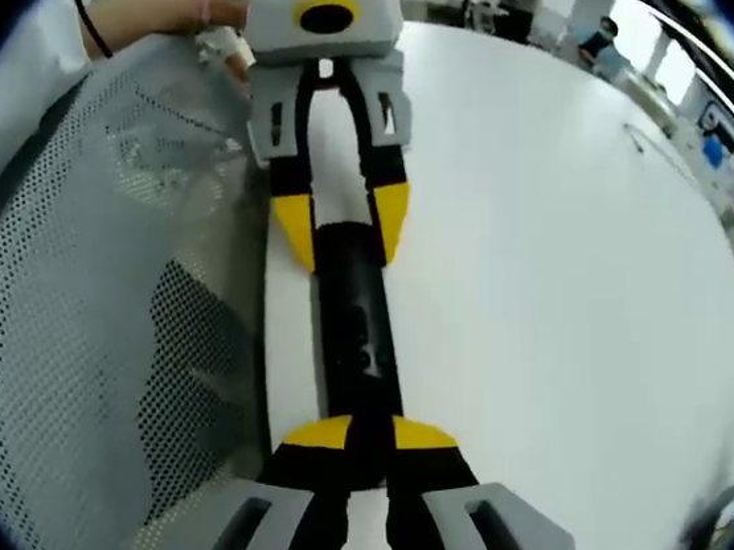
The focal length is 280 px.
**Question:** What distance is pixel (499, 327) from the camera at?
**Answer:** 15.9 cm

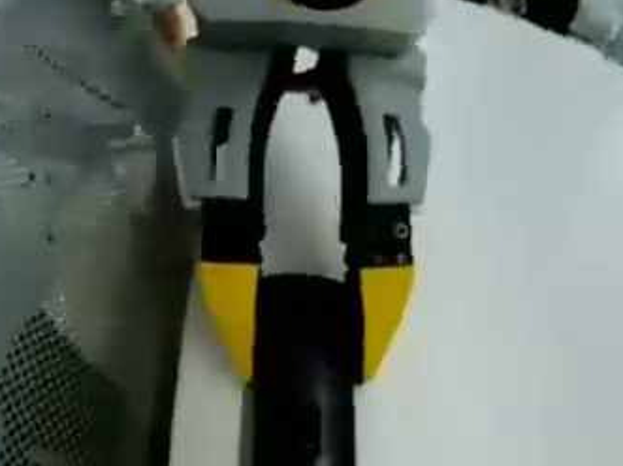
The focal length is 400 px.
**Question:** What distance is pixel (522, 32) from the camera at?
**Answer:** 57.4 cm

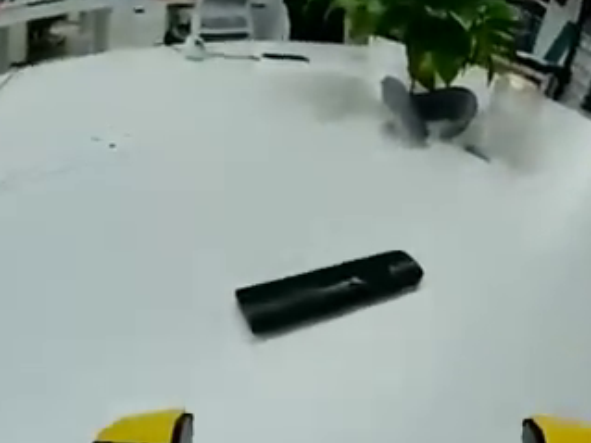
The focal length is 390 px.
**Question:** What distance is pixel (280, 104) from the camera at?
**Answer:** 63.6 cm

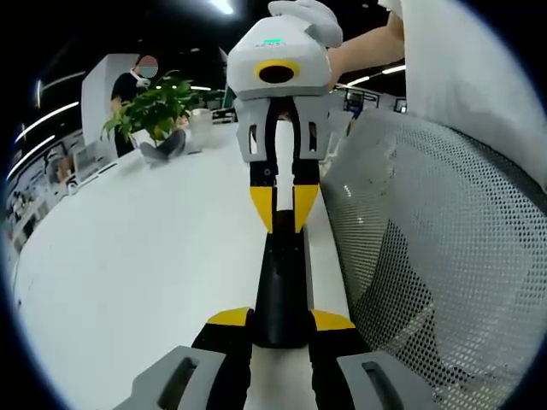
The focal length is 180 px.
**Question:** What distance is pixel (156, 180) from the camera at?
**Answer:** 35.3 cm

